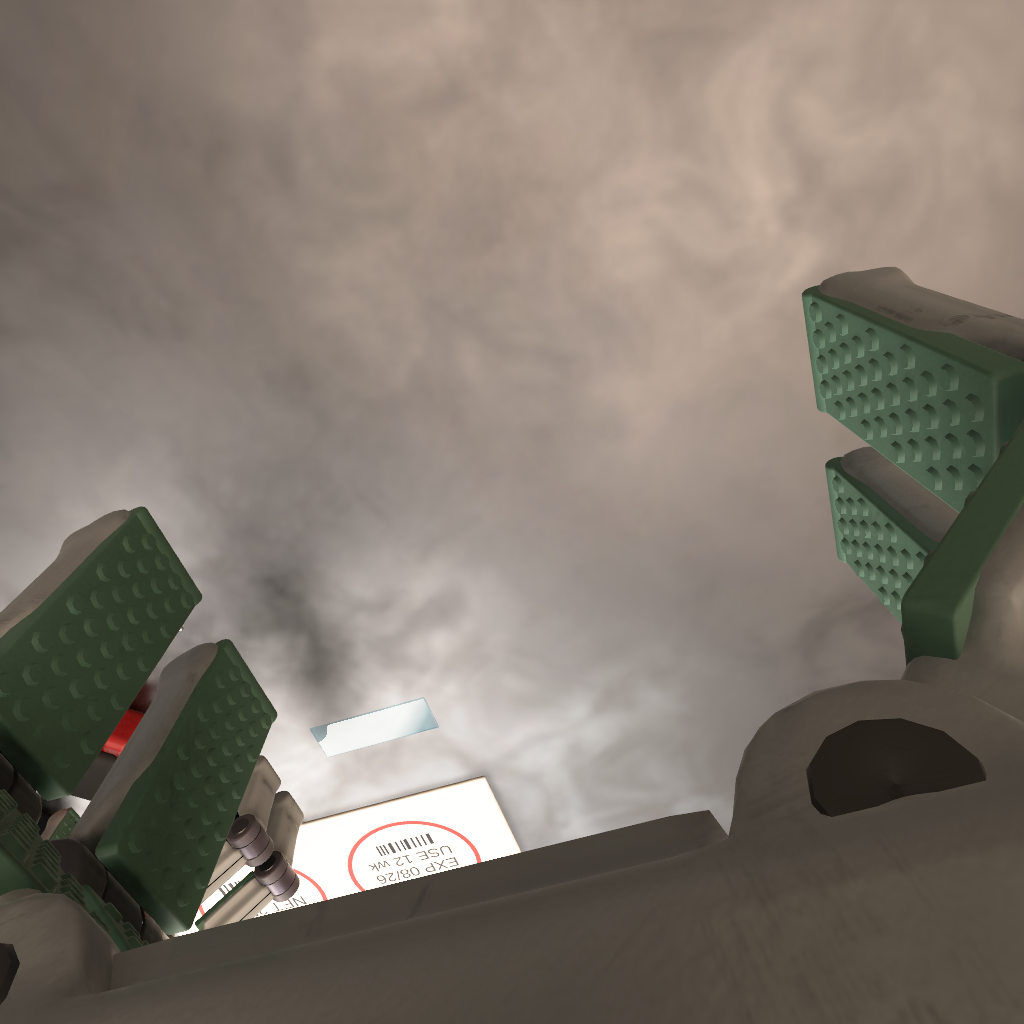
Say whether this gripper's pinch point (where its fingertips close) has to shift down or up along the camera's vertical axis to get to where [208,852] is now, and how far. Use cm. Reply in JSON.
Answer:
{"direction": "down", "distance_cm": 5.0}

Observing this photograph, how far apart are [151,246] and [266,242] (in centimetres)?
4.9

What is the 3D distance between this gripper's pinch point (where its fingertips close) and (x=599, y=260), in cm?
22.5

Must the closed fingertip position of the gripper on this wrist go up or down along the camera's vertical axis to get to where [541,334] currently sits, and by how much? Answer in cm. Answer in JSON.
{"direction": "up", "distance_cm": 8.5}

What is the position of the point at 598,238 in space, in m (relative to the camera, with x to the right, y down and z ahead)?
(0.038, -0.119, 0.315)

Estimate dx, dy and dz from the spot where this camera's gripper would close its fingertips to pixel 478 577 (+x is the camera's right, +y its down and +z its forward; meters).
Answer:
(-0.017, 0.032, 0.264)

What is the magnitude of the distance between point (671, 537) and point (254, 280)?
238 mm

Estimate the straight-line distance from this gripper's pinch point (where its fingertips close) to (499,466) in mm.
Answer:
235

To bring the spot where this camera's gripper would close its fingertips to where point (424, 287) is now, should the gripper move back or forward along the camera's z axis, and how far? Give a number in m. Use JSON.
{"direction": "forward", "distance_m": 0.193}

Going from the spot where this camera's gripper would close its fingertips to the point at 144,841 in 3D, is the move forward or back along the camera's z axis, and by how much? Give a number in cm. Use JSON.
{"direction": "back", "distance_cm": 2.7}

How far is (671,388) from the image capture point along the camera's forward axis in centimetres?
34.7

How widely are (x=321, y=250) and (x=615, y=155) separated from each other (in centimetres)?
13.1

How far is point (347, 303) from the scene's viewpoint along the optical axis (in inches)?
12.77

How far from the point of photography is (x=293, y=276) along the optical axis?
0.32 m

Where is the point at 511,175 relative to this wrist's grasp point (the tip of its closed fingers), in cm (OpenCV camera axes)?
(0.1, -14.3, 17.3)

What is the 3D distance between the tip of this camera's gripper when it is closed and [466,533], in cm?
25.2

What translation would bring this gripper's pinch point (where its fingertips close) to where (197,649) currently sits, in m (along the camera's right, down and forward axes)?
(-0.057, 0.022, 0.006)

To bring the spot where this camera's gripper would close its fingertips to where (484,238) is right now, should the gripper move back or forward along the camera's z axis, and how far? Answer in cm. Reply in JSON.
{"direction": "forward", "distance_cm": 18.4}

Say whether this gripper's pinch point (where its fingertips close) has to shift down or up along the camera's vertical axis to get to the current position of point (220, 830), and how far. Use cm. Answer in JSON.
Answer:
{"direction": "down", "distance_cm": 4.9}

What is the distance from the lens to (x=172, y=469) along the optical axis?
1.178 feet
